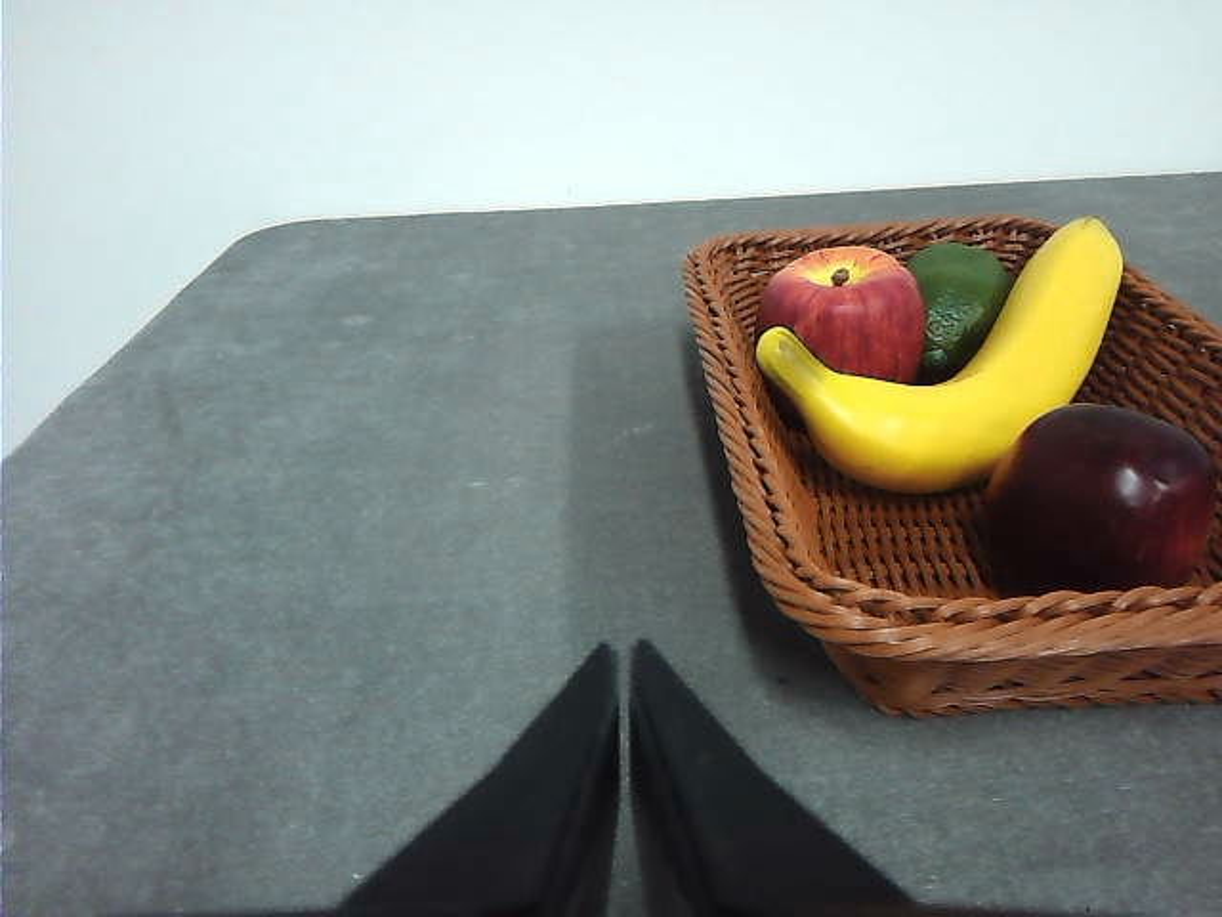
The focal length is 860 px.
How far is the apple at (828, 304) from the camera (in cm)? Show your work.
True span ~ 6.4 cm
Edge pixels: (764, 294), (924, 321)
Apparent span = sqrt((924 - 764)**2 + (321 - 294)**2) = 162 px
Distance from the camera = focal length * true span / apparent span = 860 * 6.4 / 162 = 34.0 cm
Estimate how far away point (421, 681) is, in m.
0.28
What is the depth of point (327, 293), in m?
0.56
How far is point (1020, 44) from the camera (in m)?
0.66
